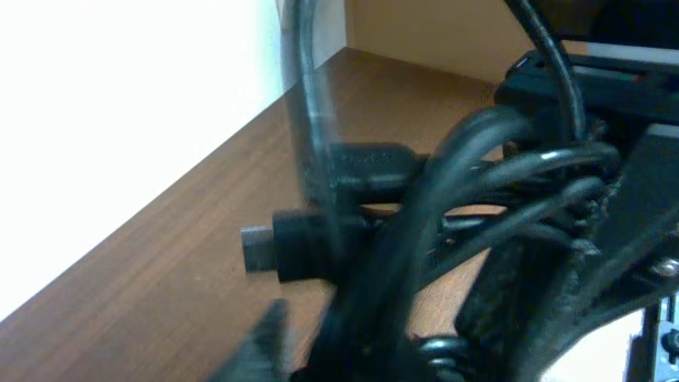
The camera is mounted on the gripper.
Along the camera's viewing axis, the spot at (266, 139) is 747 mm out.
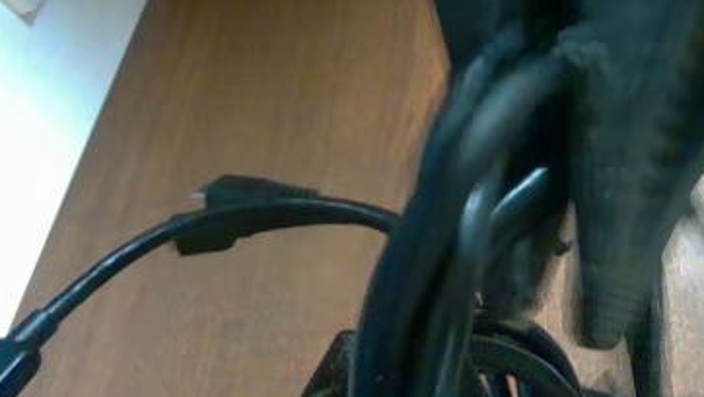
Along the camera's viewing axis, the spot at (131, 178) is 722 mm out.
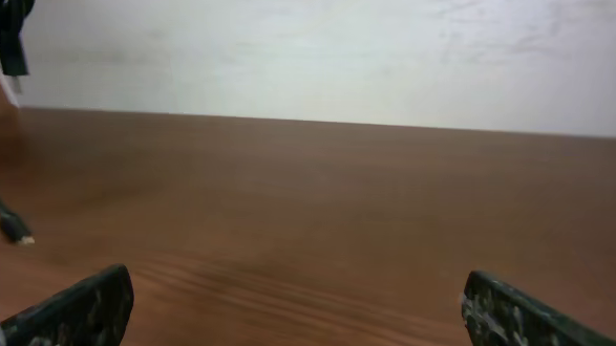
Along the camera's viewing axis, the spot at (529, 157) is 488 mm out.
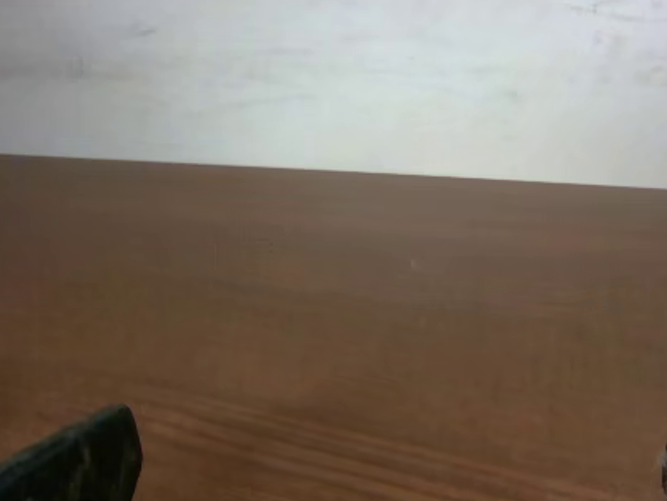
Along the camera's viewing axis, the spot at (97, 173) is 776 mm out.
